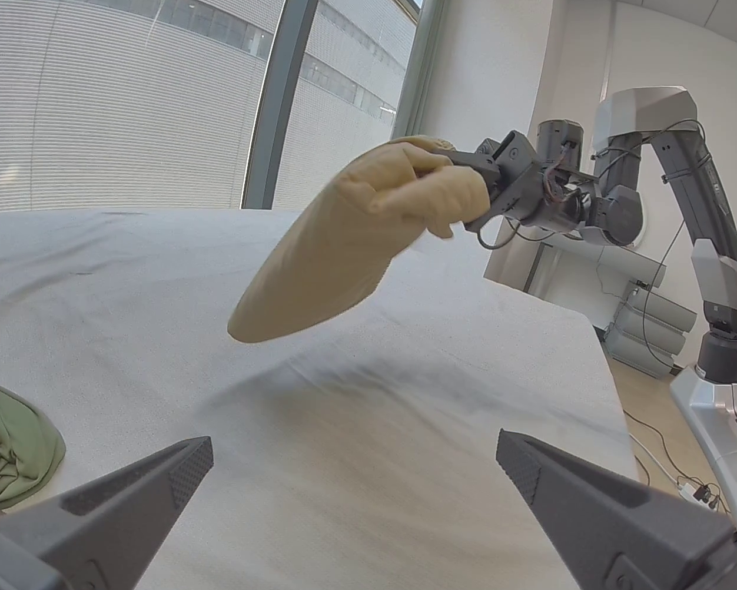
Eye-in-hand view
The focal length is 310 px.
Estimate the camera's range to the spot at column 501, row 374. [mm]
478 millimetres
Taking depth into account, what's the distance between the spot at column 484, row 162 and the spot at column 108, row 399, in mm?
423 millimetres
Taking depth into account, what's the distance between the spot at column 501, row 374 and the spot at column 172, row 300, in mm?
538 millimetres
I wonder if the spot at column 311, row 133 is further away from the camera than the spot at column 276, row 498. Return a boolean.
True
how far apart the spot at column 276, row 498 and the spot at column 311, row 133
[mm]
1713 millimetres
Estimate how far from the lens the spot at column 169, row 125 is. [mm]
980 millimetres
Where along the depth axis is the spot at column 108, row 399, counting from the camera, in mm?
219 millimetres
